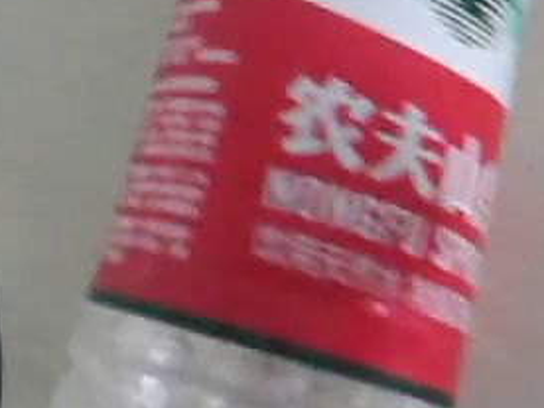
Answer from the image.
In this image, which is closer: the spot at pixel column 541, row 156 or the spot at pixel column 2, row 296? spot at pixel column 2, row 296
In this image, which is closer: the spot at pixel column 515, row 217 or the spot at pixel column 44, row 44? spot at pixel column 515, row 217
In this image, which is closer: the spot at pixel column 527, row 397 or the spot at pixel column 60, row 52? spot at pixel column 527, row 397
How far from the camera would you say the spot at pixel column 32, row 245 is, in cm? 22.0
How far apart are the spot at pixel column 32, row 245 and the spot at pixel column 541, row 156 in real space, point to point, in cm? 11.1
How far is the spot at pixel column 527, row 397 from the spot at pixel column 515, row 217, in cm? 3.4
